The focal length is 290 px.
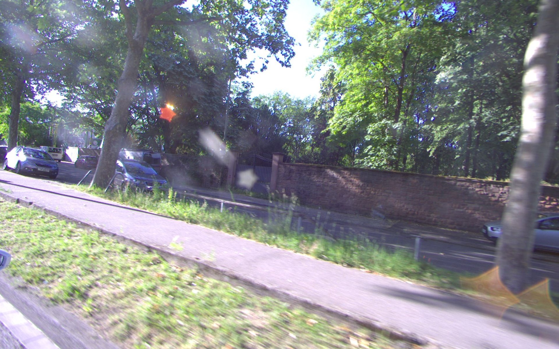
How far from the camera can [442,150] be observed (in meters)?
33.0

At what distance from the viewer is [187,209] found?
7973mm

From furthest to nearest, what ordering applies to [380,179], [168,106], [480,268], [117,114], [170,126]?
[168,106]
[170,126]
[380,179]
[117,114]
[480,268]

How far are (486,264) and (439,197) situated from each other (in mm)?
7530

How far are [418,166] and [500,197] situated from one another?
29231mm

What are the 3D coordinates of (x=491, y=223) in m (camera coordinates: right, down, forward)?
(8.60, 1.60, 11.70)

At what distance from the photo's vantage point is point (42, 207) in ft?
19.6

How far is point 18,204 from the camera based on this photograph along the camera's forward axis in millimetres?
6441

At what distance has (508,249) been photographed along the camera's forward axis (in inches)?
172

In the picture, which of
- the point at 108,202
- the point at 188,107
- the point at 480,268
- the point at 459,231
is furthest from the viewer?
the point at 188,107

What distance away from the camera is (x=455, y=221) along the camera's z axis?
1419 cm

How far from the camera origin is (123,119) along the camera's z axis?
11.0 meters

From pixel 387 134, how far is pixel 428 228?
20.1 ft

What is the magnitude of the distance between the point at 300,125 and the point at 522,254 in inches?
1701

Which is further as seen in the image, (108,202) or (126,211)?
(108,202)

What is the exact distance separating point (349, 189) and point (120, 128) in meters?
12.0

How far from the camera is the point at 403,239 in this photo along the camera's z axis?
34.4 feet

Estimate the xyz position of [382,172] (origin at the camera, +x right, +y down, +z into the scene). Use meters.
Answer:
(5.63, -0.50, 15.89)

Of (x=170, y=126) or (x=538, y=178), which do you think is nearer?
(x=538, y=178)

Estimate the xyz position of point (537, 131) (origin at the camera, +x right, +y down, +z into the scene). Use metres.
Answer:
(3.81, -0.73, 4.26)

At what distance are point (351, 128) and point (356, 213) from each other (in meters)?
4.92

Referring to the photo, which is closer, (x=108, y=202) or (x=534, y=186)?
(x=534, y=186)

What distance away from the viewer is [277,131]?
33.9 metres
